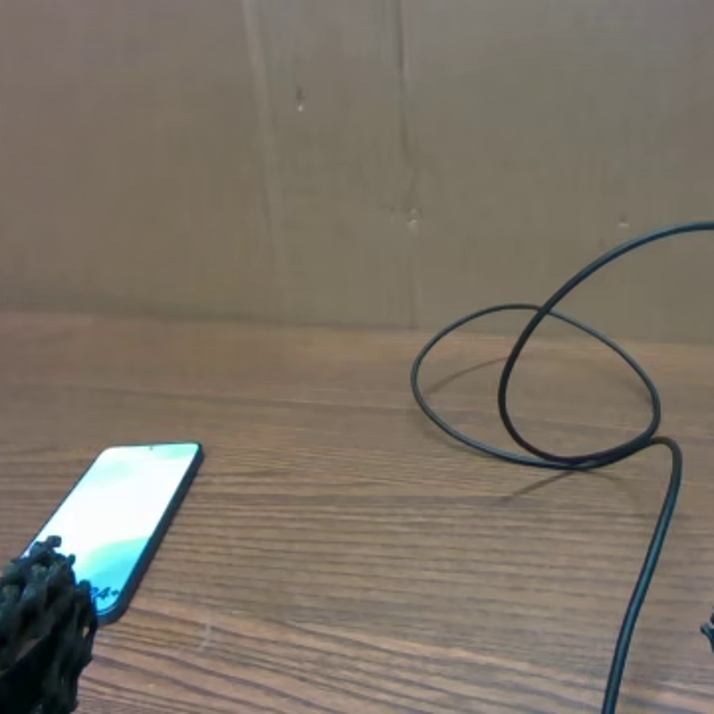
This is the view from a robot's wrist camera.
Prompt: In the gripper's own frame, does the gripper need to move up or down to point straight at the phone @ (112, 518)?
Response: down

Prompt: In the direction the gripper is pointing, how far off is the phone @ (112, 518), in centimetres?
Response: 24.2cm

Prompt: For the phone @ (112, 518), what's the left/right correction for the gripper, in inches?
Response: left: 7.4in

